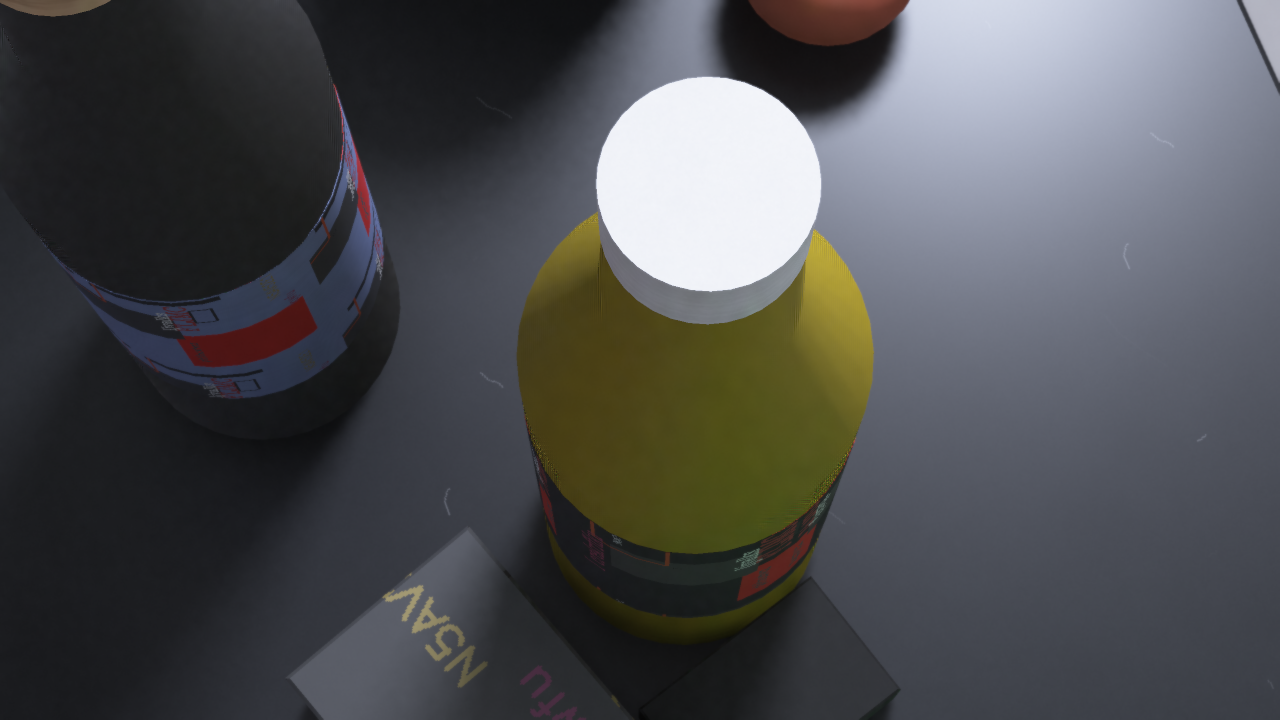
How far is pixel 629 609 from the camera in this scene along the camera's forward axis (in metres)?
0.532

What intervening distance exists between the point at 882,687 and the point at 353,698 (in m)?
0.110

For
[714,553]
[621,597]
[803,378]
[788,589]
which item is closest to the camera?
[803,378]

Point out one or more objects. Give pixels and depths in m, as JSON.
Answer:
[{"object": "block", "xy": [782, 670], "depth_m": 0.546}]

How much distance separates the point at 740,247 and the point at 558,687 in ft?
0.650

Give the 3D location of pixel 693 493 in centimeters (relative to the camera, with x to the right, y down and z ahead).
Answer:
(0.9, 2.2, 42.2)

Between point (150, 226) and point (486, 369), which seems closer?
point (150, 226)

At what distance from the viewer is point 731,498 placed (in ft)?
1.394

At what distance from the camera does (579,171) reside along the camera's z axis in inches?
23.31

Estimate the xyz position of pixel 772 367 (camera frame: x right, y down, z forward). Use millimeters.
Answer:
(20, 1, 399)

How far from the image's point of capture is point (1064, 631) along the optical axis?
56.7cm

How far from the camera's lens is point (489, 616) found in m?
0.529

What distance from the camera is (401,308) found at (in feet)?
1.917

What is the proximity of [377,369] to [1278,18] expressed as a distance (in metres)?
0.945

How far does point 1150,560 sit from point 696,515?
176 millimetres

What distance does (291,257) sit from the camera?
0.469 meters

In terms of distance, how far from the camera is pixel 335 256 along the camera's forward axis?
1.616 ft

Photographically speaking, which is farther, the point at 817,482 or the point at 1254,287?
the point at 1254,287
